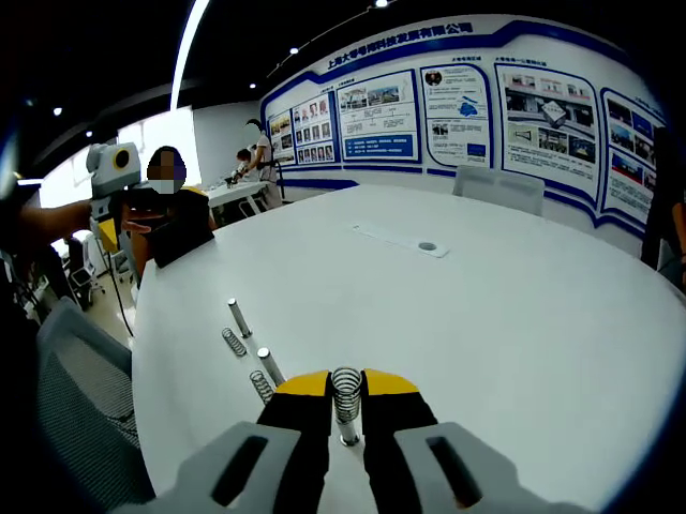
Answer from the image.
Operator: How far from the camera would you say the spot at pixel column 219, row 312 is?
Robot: about 32.2 centimetres
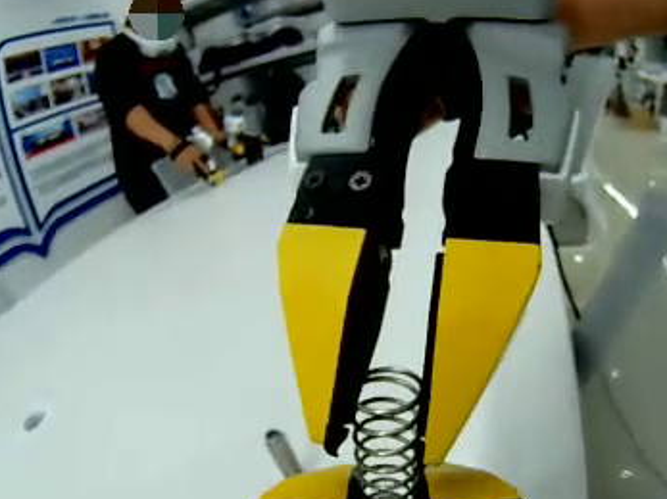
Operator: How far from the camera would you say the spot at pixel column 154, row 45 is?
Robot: about 134.6 centimetres
